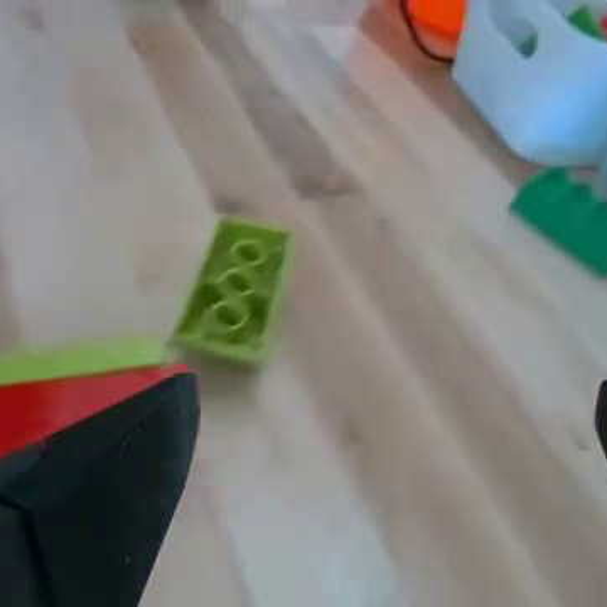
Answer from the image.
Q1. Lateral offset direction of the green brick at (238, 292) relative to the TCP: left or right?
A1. Left

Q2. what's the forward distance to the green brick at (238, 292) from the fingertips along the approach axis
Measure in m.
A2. 0.100m

